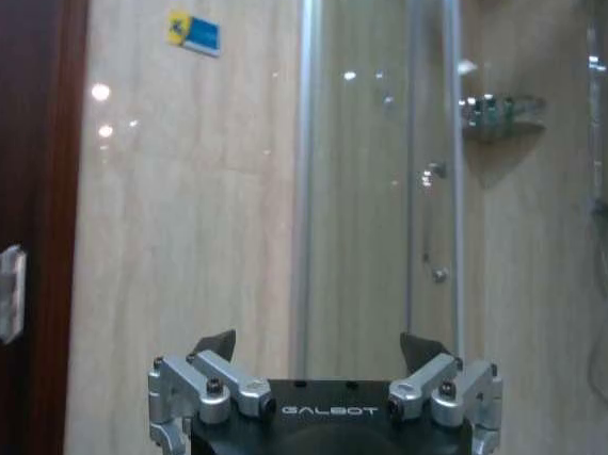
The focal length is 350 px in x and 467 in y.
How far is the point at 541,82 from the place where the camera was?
121.3 cm

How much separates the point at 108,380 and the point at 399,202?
2.143 feet

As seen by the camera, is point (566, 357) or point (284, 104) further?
point (566, 357)

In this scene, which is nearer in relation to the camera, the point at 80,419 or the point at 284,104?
the point at 80,419

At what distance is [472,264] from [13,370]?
1378 millimetres

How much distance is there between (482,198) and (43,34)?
1424 mm

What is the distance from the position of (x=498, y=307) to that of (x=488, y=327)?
0.231 ft

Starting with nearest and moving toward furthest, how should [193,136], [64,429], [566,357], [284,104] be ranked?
[64,429], [193,136], [284,104], [566,357]

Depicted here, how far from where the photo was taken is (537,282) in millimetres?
1184

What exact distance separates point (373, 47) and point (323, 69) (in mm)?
186

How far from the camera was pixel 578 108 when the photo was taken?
1103 millimetres

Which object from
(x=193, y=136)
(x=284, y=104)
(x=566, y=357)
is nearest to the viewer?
(x=193, y=136)

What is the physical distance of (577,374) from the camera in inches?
42.16

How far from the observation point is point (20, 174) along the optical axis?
735 mm

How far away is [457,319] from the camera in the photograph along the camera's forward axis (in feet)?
1.871

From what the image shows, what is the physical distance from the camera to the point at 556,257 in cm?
114.0

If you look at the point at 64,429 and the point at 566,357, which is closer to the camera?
the point at 64,429

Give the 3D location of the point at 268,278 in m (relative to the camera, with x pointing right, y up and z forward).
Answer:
(-0.093, -0.099, 0.902)

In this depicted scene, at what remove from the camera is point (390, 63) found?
0.716 meters

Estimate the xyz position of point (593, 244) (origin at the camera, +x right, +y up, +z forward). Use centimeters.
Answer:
(87.5, -3.9, 105.3)

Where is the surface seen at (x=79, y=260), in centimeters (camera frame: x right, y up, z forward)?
(-46.0, -5.1, 70.4)

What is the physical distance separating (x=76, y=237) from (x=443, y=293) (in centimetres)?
70.4

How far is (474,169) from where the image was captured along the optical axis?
1.343 meters
